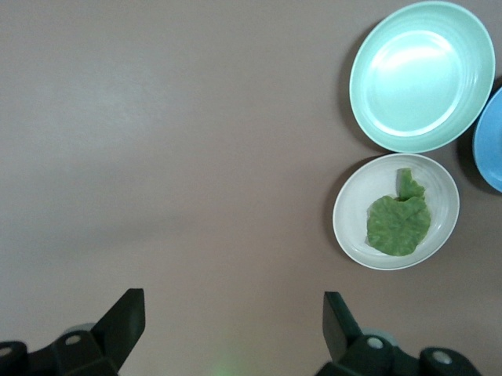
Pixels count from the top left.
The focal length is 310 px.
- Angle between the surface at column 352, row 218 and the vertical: 82°
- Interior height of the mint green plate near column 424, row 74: 2.1 centimeters
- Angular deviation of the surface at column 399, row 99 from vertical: 89°
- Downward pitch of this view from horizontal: 73°
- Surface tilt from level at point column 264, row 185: 0°
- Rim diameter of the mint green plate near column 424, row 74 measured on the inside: 18.7 centimeters
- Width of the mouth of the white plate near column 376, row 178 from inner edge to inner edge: 18.9 centimeters
